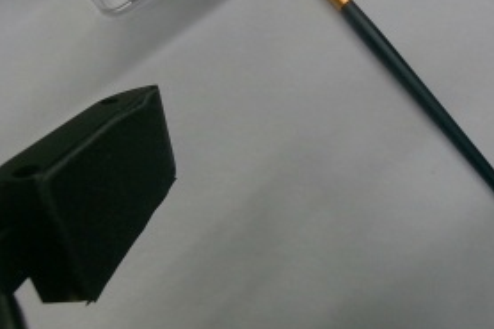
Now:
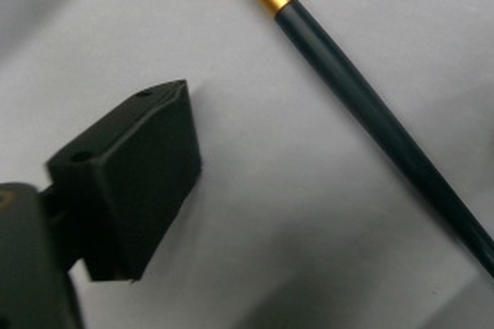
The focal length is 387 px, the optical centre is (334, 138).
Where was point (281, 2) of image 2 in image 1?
[344, 0]
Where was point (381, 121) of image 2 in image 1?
[397, 65]
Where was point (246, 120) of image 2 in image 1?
[319, 63]
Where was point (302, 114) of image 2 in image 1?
[352, 61]
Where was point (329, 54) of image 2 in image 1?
[369, 28]
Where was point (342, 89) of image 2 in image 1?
[375, 47]
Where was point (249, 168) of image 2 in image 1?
[320, 89]
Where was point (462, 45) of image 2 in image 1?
[443, 29]
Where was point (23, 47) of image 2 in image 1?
[198, 20]
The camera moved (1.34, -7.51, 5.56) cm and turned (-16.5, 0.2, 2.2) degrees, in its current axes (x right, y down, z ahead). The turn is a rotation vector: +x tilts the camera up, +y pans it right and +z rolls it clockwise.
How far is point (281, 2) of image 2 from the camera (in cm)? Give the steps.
Same point in image 1: (344, 0)
Lens distortion: small
Corrected for the turn = (344, 0) rotated by (16.5, -0.2, -2.2) degrees = (336, -145)
Disparity in y = -145 − 2 = -147 px
Pixels from centre = -145 − 138 = -283 px
Depth = (focal length × move down − pixels from centre × move ahead) ÷ disparity = (387 × (-7.51) − (-283) × 5.56) ÷ (-147) = (-2906.37 − (-1573.48)) ÷ (-147) = -1332.89 ÷ (-147) = 9.1 cm
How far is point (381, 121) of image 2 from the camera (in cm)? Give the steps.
Same point in image 1: (397, 65)
Lens distortion: small
Corrected for the turn = (397, 65) rotated by (16.5, -0.2, -2.2) degrees = (397, -63)
Disparity in y = -63 − 121 = -184 px
Pixels from centre = -63 − 138 = -201 px
Depth = (focal length × move down − pixels from centre × move ahead) ÷ disparity = (387 × (-7.51) − (-201) × 5.56) ÷ (-184) = (-2906.37 − (-1117.56)) ÷ (-184) = -1788.81 ÷ (-184) = 9.7 cm
